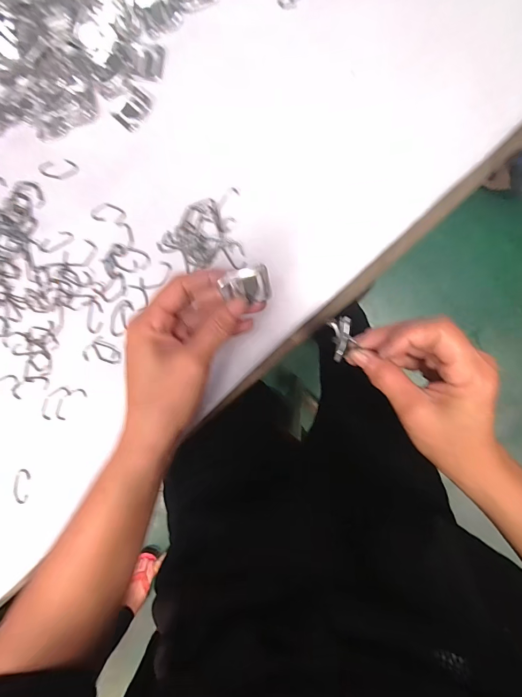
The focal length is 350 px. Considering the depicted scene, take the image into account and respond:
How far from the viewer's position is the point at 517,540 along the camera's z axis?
235mm

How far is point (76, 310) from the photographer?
13.69 inches

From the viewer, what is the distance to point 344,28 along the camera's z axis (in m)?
0.301

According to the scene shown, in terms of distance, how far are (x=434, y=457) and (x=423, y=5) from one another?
0.357 m

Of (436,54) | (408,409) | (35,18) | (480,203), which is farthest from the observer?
(480,203)

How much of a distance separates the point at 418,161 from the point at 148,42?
0.878 feet

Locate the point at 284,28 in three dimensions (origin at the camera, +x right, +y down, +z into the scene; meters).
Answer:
(0.021, -0.282, 0.310)

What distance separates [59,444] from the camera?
0.356 meters

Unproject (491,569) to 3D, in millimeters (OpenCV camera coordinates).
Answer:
(173, 167, 265)

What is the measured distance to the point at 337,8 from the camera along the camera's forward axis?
30.1 centimetres

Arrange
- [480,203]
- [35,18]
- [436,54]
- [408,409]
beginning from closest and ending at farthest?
1. [408,409]
2. [436,54]
3. [35,18]
4. [480,203]

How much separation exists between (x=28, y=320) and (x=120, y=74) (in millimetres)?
251

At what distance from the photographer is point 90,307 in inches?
13.53

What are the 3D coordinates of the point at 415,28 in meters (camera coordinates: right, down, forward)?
(0.127, -0.263, 0.289)

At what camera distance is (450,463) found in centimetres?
23.0

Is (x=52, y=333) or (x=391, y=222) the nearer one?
(x=391, y=222)

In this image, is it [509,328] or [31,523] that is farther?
[509,328]

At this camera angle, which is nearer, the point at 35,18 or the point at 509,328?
the point at 35,18

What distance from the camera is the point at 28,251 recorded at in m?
0.349

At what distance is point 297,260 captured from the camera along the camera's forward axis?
321 mm

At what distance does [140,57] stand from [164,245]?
17.2 centimetres

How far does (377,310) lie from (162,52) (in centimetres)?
87.7

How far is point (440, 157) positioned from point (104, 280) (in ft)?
1.051
